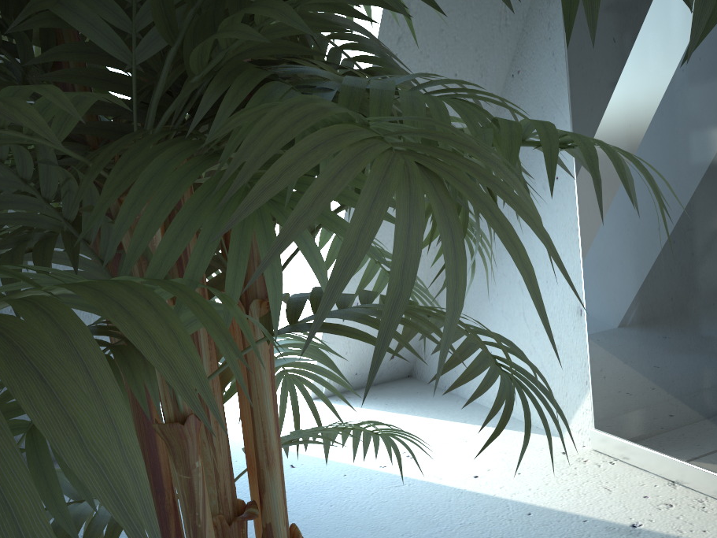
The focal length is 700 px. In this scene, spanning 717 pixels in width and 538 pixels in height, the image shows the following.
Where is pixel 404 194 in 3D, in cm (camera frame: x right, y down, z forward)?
(1, -2, 22)

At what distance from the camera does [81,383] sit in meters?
0.22

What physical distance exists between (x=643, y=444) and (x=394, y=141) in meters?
1.61

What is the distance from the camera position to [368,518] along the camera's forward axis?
1640mm

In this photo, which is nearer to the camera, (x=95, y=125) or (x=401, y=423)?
(x=95, y=125)

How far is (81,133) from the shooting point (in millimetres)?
501

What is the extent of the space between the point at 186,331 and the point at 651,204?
5.06 feet

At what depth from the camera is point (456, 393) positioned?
99.0 inches

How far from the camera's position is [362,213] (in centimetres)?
20

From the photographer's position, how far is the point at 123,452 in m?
0.22

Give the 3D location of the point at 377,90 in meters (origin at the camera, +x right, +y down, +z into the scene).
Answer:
(0.01, -0.10, 0.40)

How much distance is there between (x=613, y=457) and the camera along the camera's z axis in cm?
183

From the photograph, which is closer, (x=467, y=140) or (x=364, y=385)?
(x=467, y=140)

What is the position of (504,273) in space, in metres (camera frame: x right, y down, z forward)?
(0.45, 0.01, 2.15)

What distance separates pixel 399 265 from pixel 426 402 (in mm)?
2316

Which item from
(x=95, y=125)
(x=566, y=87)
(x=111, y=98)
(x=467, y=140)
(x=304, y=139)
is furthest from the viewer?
(x=566, y=87)

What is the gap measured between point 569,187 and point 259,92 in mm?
1574

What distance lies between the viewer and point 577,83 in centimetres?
176

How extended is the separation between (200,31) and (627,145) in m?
1.45

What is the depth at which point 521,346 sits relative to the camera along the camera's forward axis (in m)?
2.13

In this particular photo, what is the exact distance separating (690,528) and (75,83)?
147 centimetres

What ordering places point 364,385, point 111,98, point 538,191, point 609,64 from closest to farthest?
1. point 111,98
2. point 609,64
3. point 538,191
4. point 364,385

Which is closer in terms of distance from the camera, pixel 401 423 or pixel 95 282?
pixel 95 282
